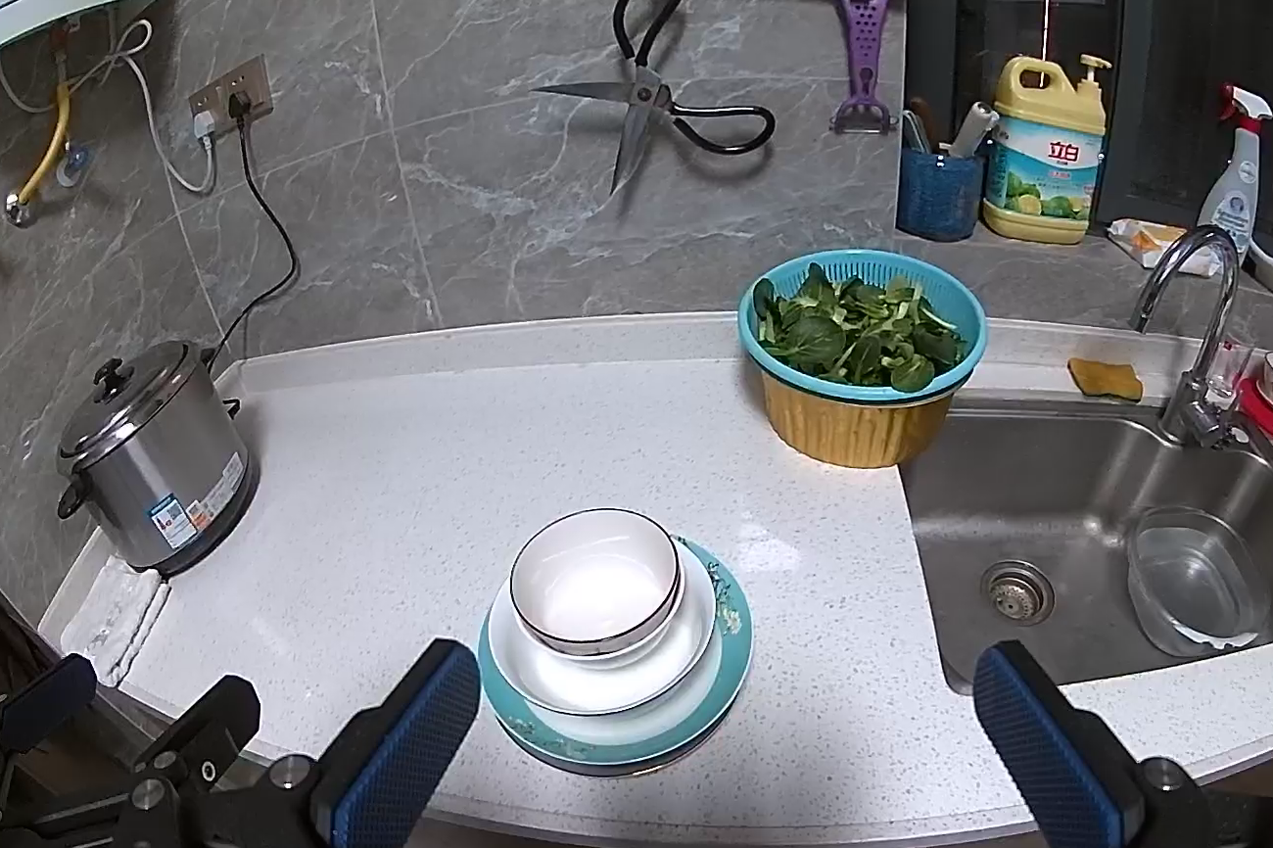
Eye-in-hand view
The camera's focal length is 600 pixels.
Give me the depth of the teal-rimmed plate at pixel (616, 760). A rough figure will do.
0.36 m

Quick check: width of the white bowl at pixel (594, 579)? A rough figure will do.
0.12 m

Find the depth of the white bowl at pixel (594, 579). A rough figure will do.
0.41 m

The teal-rimmed plate at pixel (616, 760) and the white bowl at pixel (594, 579): distance? A rough figure will do.
0.13 m

